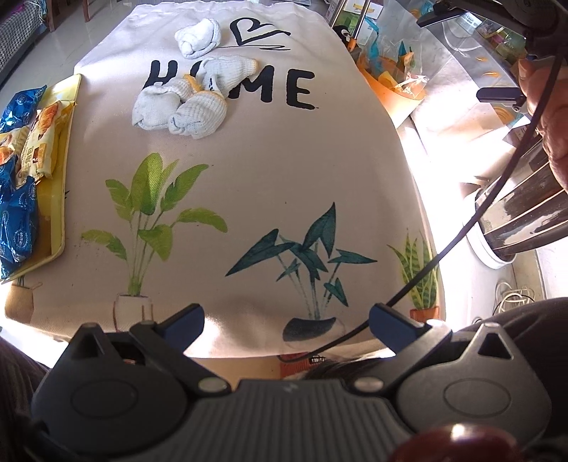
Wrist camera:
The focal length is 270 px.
Need the farther of the surface at column 204, row 181 and the surface at column 372, row 119 from the camera. The surface at column 372, row 119.
What's the depth of the surface at column 485, row 340 in this frame in millimetres? No need to be exact. 72 mm.
does the surface at column 384, row 125 sit closer to the lens than the surface at column 144, row 202 does
(yes/no) No.
the depth at the surface at column 350, row 309 in millimetres? No need to be exact. 260 mm.
Quick one: depth of the surface at column 306, row 269 in millimetres? No need to be exact. 264 mm.
